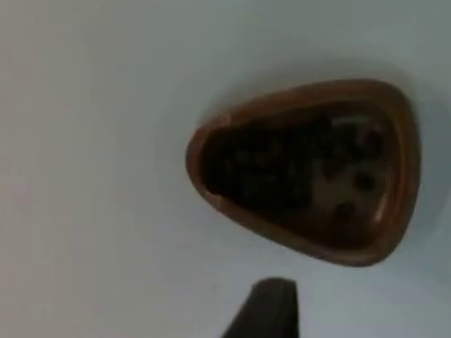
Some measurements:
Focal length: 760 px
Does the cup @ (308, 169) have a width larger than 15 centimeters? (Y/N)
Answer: N
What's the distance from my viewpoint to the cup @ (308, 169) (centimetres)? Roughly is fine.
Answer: approx. 32 centimeters
